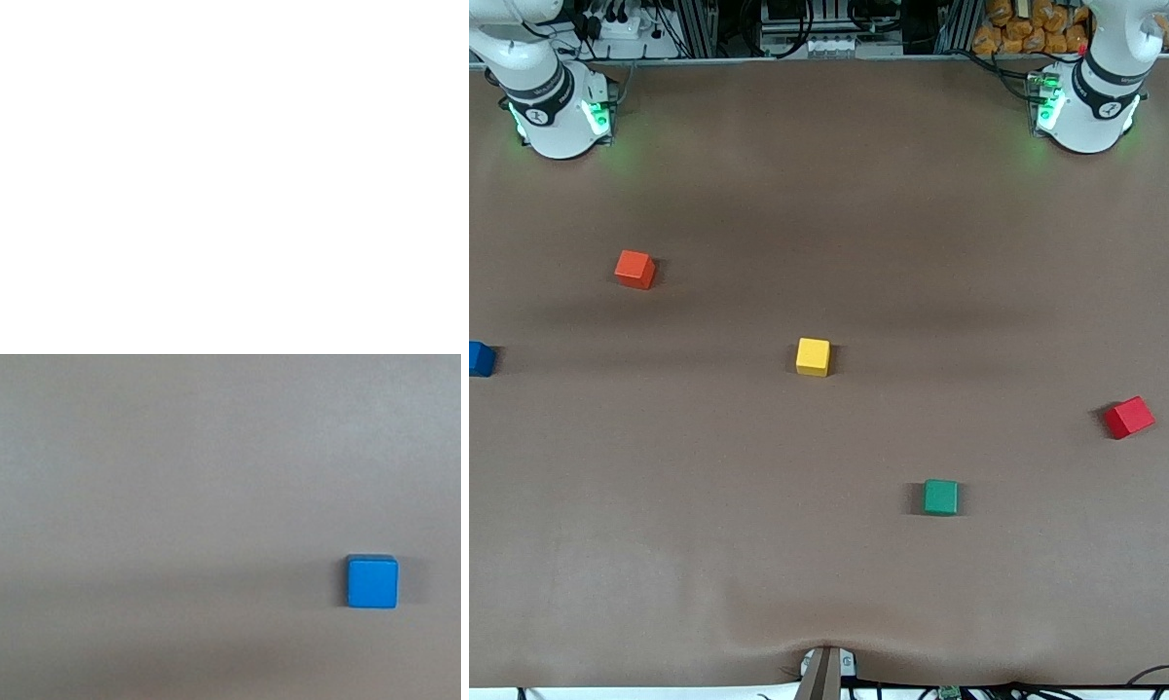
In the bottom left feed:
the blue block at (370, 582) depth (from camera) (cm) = 55.3
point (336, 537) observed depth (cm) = 60.5
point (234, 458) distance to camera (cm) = 61.7
